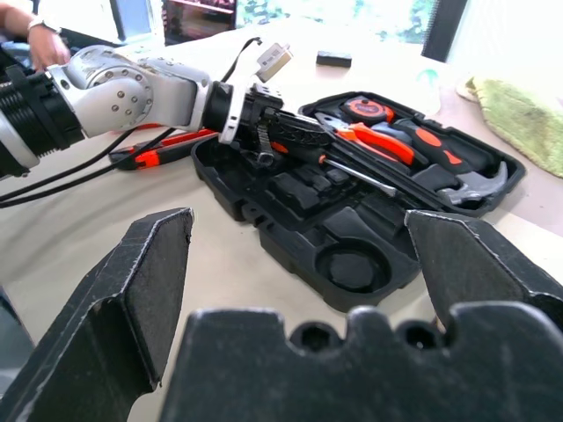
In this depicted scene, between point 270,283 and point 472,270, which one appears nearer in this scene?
point 472,270

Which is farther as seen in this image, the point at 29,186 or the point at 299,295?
the point at 29,186

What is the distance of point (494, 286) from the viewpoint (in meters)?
0.06

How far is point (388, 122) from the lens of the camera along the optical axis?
0.43 metres

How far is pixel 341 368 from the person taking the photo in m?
0.04

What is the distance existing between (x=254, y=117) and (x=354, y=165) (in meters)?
0.11

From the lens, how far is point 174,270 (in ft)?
0.27

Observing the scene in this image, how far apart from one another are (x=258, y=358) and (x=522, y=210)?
360mm

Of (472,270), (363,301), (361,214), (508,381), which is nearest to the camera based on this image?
(508,381)

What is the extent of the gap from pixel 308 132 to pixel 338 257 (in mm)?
139

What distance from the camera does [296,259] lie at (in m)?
0.26

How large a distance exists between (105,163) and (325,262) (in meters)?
0.26

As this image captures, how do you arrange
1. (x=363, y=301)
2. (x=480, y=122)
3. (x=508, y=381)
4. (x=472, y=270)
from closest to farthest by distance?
(x=508, y=381), (x=472, y=270), (x=363, y=301), (x=480, y=122)

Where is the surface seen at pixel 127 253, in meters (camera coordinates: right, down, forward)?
(-0.029, 0.008, 0.067)

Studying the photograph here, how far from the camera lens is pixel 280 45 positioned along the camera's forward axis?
321 mm

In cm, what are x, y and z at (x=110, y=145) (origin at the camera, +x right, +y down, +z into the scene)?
(-17.6, -6.9, 36.6)

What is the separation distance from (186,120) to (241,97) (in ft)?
0.18

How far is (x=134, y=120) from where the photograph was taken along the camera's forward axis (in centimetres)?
28.6

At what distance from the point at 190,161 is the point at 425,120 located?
0.28 metres

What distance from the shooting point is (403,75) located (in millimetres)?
549

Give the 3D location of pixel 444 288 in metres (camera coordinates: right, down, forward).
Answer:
(0.040, 0.019, 0.082)

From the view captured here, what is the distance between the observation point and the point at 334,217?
294 mm

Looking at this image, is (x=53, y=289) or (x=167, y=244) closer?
(x=167, y=244)
